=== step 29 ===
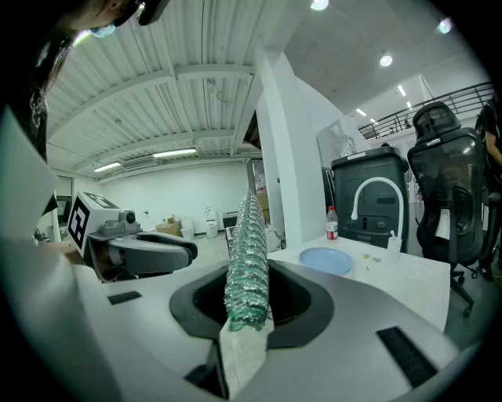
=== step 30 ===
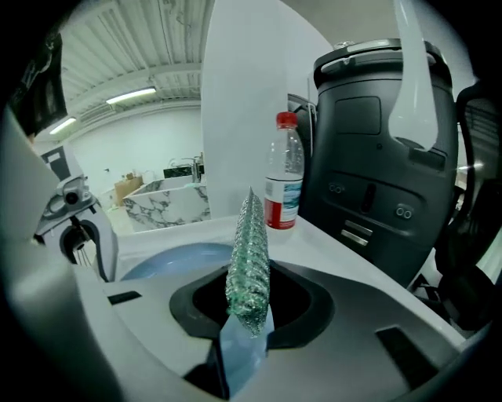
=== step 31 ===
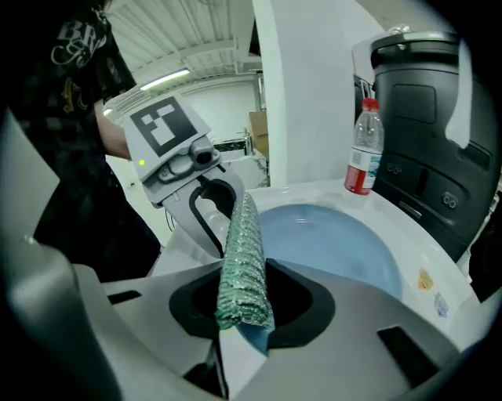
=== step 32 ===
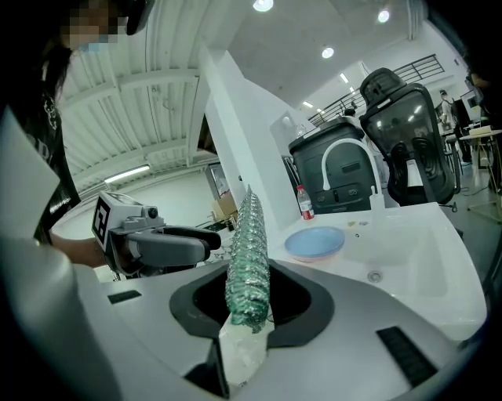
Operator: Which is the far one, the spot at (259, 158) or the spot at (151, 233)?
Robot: the spot at (259, 158)
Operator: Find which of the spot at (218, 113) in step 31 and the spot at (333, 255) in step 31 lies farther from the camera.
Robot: the spot at (218, 113) in step 31
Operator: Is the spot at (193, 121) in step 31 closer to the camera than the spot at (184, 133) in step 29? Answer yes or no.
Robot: yes
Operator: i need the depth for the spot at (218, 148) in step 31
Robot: 1.331 m
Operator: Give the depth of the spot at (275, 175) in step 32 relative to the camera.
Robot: 0.741 m
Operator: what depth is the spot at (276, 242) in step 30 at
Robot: 0.218 m
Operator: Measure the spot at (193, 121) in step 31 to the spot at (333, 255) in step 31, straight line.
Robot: 0.274 m
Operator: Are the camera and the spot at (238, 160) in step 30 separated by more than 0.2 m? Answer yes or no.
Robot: yes
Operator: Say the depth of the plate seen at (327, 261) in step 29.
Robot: 0.499 m
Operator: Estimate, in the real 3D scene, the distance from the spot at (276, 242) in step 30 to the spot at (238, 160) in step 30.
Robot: 0.221 m
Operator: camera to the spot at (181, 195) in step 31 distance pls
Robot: 0.125 m
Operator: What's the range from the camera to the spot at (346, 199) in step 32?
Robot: 0.691 m
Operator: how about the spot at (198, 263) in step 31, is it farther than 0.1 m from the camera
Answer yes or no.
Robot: yes
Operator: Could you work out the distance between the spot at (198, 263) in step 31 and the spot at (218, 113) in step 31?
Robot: 3.940 m
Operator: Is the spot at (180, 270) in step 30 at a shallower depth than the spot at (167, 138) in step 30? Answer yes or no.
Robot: yes
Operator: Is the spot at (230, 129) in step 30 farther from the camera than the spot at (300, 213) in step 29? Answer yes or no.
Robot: no
